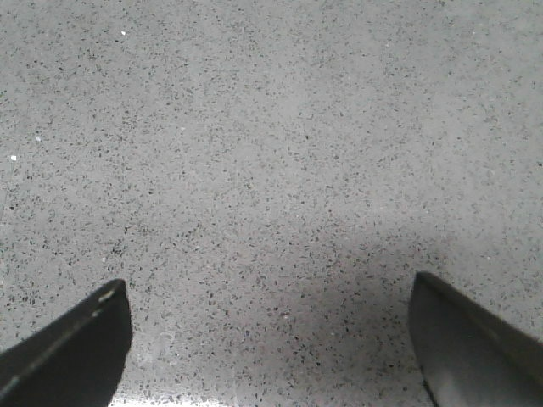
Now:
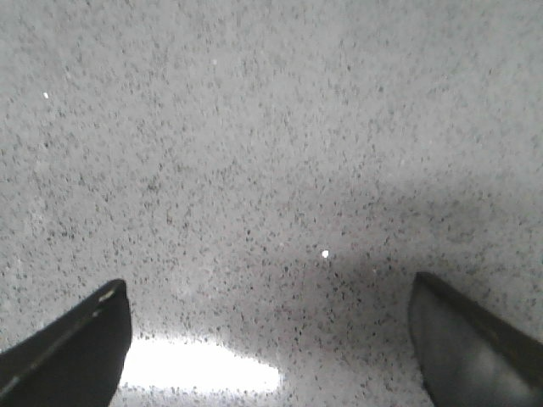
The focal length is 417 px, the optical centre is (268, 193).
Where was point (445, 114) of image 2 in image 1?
[394, 182]
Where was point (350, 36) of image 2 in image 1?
[309, 107]
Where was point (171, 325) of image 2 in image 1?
[131, 394]
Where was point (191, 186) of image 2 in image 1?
[155, 249]
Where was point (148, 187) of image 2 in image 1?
[113, 251]
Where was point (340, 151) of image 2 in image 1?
[300, 215]
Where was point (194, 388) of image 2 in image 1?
out of view
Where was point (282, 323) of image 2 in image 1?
[243, 388]
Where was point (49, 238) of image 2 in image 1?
[9, 304]
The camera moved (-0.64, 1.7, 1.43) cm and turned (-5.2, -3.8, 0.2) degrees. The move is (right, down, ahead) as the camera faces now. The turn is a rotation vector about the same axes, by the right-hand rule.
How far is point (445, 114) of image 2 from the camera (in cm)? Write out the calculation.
In image 1: (394, 182)
Lens distortion: small
With the camera's turn undone = (394, 182) rotated by (5.2, 3.8, -0.2) degrees = (426, 143)
Disparity in y = 143 - 114 = 29 px
Pixels from centre = 143 - 193 = -50 px
Depth = (focal length * move down - pixels from centre * move ahead) / disparity = (417 * 1.7 - (-50) * 1.43) / 29 = (708.9 - (-71.5)) / 29 = 780.4 / 29 = 26.9 cm
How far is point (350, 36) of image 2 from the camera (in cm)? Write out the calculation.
In image 1: (309, 107)
Lens distortion: small
With the camera's turn undone = (309, 107) rotated by (5.2, 3.8, -0.2) degrees = (338, 66)
Disparity in y = 66 - 36 = 30 px
Pixels from centre = 66 - 193 = -127 px
Depth = (focal length * move down - pixels from centre * move ahead) / disparity = (417 * 1.7 - (-127) * 1.43) / 30 = (708.9 - (-181.61)) / 30 = 890.51 / 30 = 29.7 cm
